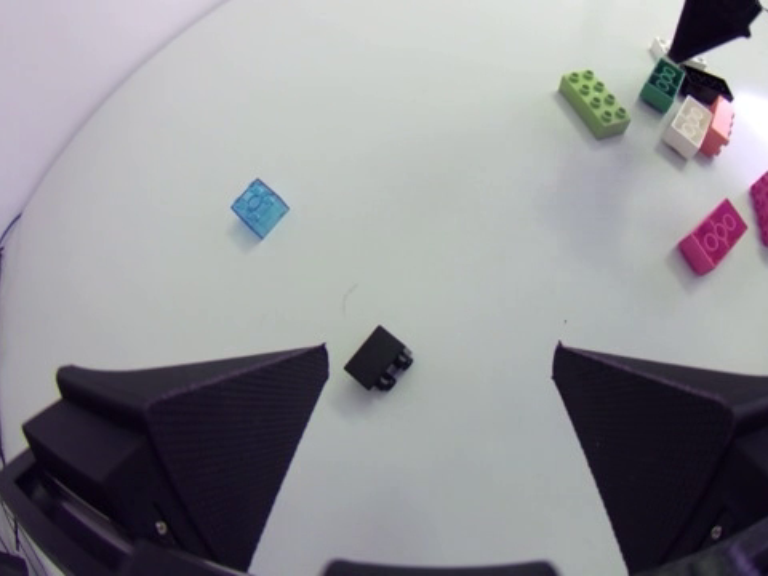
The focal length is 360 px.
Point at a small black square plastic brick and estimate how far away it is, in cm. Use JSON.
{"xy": [378, 359], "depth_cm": 18.4}
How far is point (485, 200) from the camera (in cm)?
24.8
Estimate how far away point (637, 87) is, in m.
0.286
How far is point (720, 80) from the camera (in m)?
0.270
